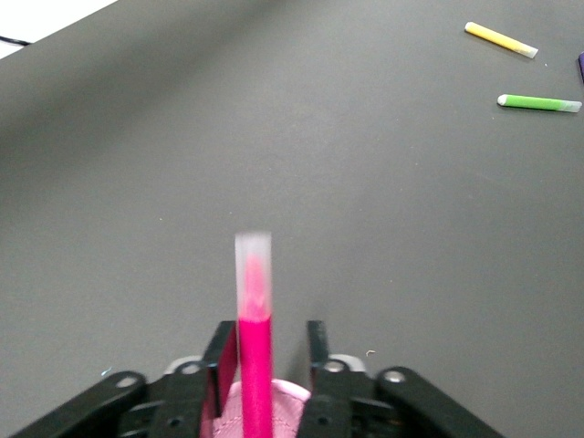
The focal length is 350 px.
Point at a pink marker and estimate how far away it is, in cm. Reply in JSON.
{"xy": [252, 246], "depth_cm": 31.2}
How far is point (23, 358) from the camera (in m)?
0.25
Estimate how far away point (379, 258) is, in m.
0.34
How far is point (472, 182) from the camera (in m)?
0.42
